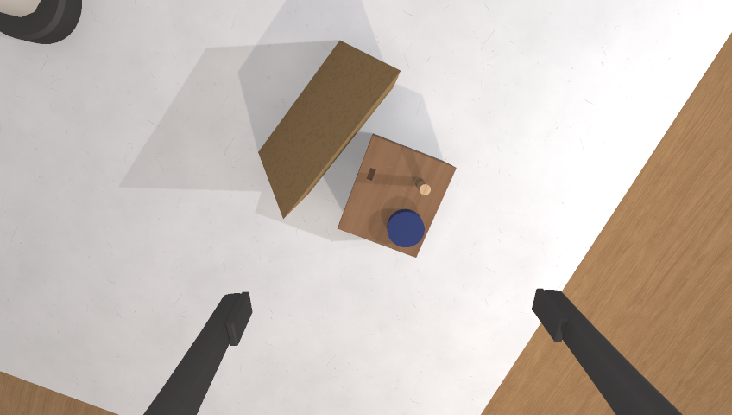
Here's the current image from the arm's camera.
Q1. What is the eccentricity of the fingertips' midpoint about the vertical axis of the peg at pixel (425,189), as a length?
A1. About 0.033m.

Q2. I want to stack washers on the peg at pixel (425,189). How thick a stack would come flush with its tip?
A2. About 0.036m.

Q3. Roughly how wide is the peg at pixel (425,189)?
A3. About 0.008m.

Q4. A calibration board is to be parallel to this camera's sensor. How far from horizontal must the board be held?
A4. About 14°.

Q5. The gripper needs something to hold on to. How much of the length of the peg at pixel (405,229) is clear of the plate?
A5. About 0.010m.

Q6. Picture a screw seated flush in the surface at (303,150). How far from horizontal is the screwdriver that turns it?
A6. About 33°.

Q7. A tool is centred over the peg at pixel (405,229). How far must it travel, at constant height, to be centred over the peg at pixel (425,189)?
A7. About 0.042m.

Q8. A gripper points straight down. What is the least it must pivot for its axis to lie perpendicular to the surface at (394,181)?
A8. About 0°.

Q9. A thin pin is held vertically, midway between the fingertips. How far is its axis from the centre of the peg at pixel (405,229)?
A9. About 0.036m.

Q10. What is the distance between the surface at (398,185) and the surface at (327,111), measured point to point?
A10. About 0.086m.

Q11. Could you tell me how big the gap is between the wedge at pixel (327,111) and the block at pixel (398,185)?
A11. About 0.012m.

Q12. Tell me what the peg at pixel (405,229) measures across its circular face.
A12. About 0.032m.

